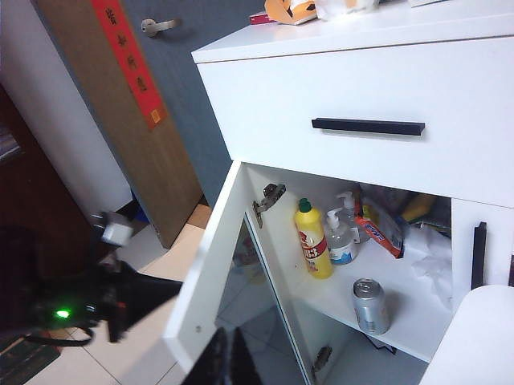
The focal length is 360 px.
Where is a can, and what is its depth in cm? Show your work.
Position in the image: (368, 296)
Edges: (365, 278), (375, 334)
Size in the image = √((375 − 365)² + (334 − 278)²) = 57 px
Physical size ≈ 12.3 cm
Distance from the camera = focal length × physical size ÷ size in the image = 360 × 12.3 ÷ 57 = 77.7 cm
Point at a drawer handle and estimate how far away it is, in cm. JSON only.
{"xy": [341, 124], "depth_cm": 47.8}
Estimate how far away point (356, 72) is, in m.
0.436
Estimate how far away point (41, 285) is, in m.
0.388
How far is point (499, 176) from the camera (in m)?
0.396
